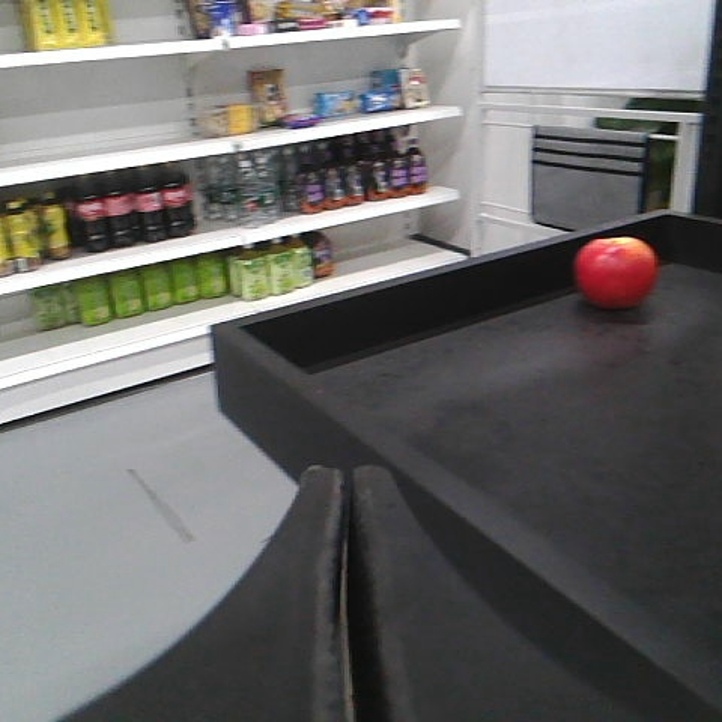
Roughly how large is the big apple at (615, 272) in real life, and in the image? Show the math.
Real size ~ 8.7 cm
Opposite edges: (615, 238), (615, 309)
Size in the image = 309 - 238 = 71 px
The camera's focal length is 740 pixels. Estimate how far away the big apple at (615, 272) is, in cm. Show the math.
Distance from the camera = focal length * real size / size in the image = 740 * 8.7 / 71 = 90.7 cm
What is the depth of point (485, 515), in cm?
45.6
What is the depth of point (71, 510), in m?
1.814
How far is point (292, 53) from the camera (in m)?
2.747
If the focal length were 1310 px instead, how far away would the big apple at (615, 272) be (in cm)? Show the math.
Distance from the camera = focal length * real size / size in the image = 1310 * 8.7 / 71 = 160.5 cm
